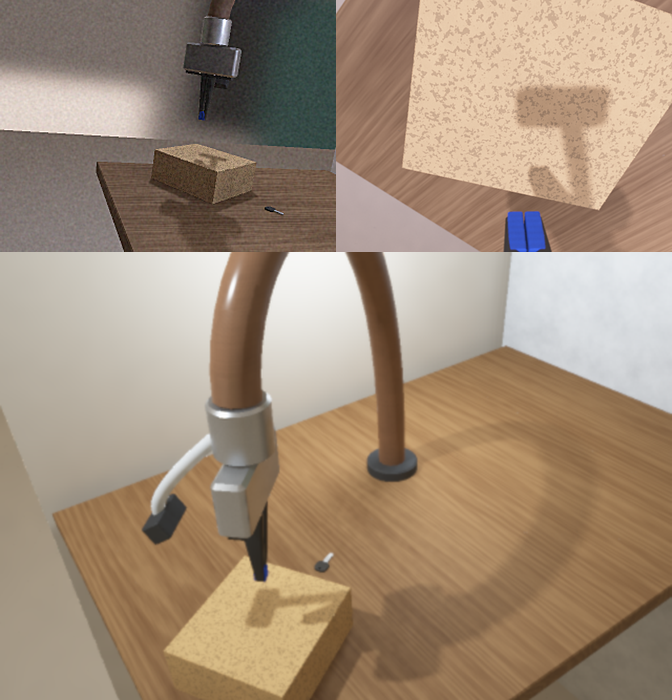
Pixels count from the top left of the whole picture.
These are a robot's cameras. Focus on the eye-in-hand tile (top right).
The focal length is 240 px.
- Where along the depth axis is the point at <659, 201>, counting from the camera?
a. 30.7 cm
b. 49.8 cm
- a.
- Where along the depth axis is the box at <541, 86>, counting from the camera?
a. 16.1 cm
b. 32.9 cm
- a.
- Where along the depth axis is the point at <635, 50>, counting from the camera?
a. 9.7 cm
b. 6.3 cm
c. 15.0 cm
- c.
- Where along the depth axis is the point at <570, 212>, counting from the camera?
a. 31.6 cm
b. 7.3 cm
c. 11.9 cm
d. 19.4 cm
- a.
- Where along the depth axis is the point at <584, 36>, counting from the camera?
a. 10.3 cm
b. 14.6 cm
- b.
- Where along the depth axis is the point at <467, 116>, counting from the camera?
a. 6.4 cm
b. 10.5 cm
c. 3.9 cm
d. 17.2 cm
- d.
